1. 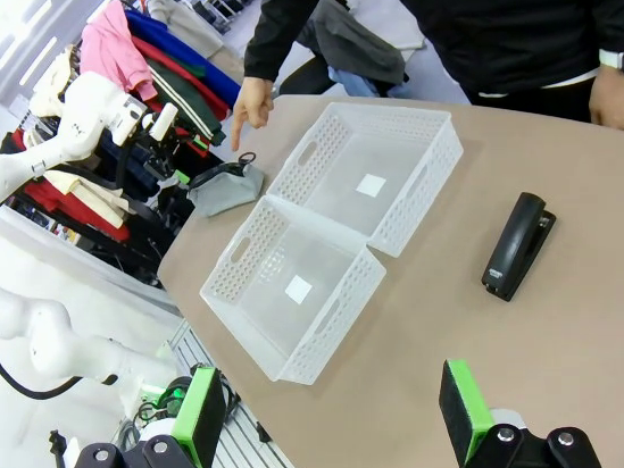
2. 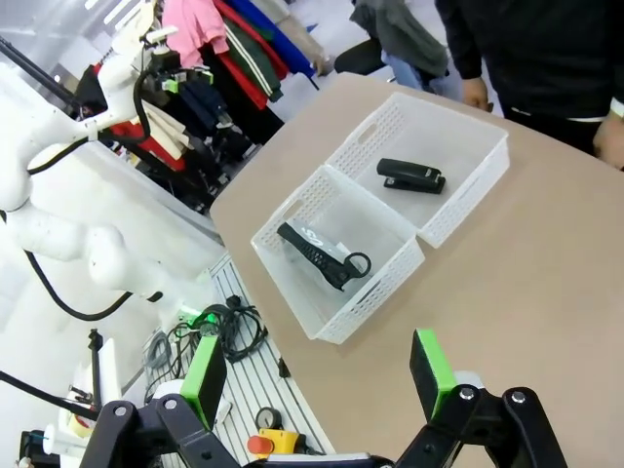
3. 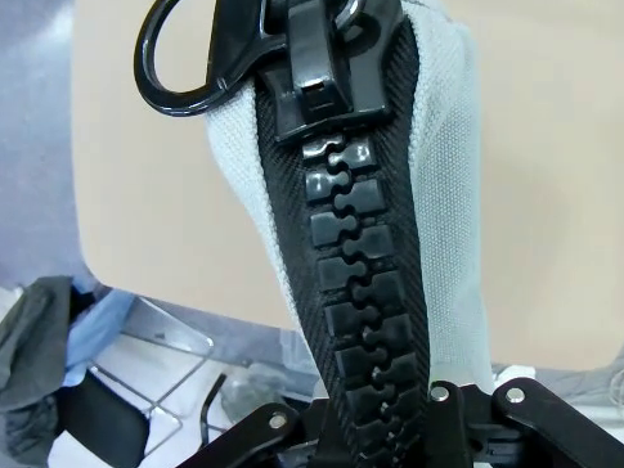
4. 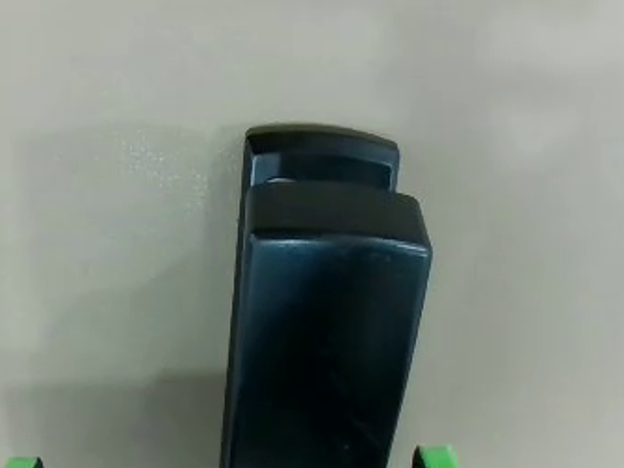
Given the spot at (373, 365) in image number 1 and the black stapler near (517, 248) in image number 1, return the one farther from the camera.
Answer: the spot at (373, 365) in image number 1
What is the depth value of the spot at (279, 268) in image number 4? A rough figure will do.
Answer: approximately 98 mm
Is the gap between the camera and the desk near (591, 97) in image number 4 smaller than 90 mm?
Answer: no
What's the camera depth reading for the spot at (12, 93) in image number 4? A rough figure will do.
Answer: approximately 138 mm
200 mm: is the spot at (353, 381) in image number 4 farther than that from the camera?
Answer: no
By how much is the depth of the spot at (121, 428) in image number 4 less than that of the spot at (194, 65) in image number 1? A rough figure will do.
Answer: 1706 mm
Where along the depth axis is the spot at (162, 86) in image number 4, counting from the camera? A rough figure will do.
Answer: approximately 140 mm
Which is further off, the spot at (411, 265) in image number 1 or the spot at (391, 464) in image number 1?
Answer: the spot at (411, 265) in image number 1
